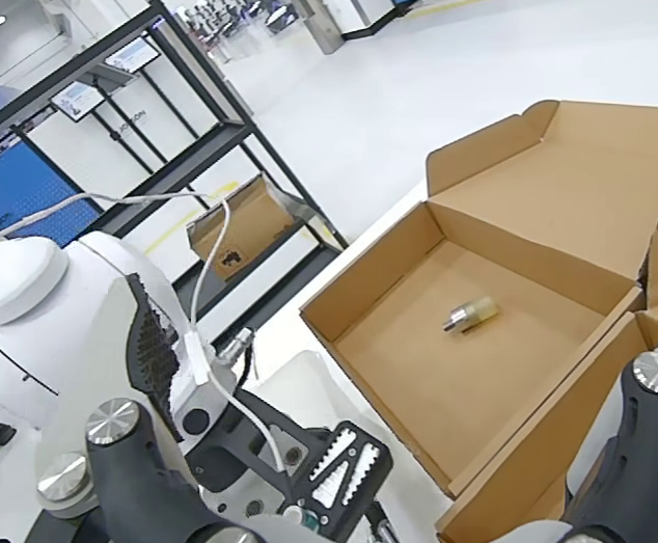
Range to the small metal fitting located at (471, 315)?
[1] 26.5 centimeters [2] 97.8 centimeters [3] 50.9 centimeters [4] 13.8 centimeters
[3] 50.9 centimeters
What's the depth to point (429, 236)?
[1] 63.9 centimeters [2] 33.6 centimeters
[1] 63.9 centimeters
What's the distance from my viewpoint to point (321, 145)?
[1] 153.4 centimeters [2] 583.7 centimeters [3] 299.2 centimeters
[3] 299.2 centimeters
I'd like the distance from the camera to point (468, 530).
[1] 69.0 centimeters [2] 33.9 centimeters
[2] 33.9 centimeters
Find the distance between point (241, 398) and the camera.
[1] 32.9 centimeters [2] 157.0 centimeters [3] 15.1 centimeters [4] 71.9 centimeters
[1] 32.9 centimeters
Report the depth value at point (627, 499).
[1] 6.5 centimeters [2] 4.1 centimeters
[1] 6.5 centimeters
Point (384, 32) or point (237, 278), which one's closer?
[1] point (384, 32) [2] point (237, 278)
[2] point (237, 278)
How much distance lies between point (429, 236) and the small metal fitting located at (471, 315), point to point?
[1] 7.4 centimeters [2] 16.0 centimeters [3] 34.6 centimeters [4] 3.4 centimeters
[2] 16.0 centimeters
